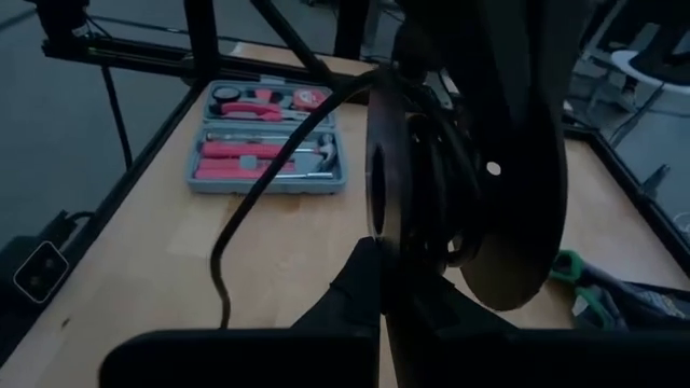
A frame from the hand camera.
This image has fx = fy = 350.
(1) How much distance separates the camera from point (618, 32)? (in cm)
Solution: 209 cm.
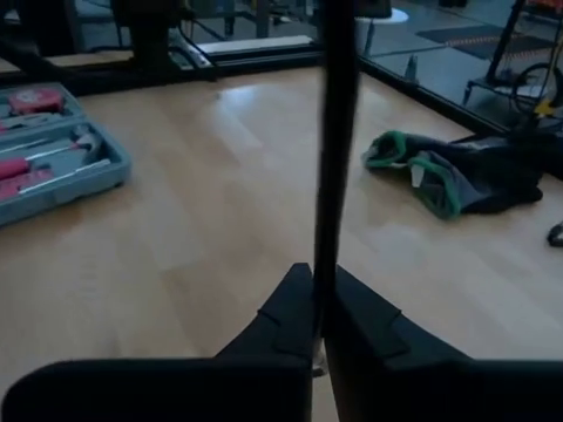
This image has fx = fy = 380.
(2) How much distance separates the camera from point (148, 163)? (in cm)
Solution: 43 cm.
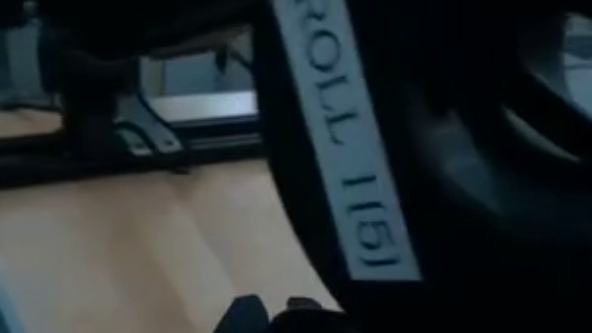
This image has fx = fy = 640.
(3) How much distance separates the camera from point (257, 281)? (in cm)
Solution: 51 cm.
